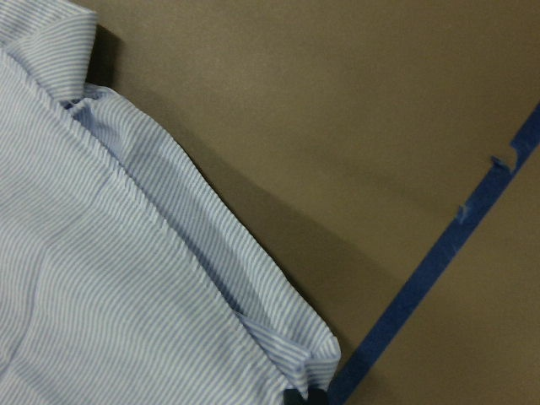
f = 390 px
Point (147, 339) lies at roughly 169 millimetres from the camera.
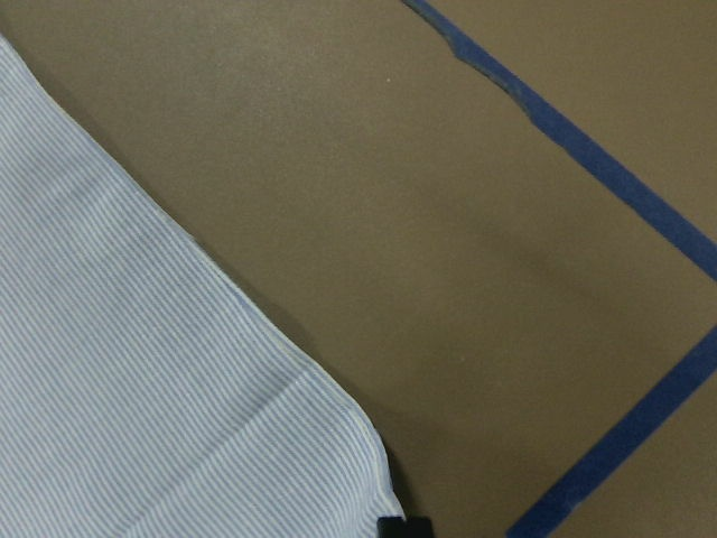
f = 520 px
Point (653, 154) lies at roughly 190 millimetres from the camera.
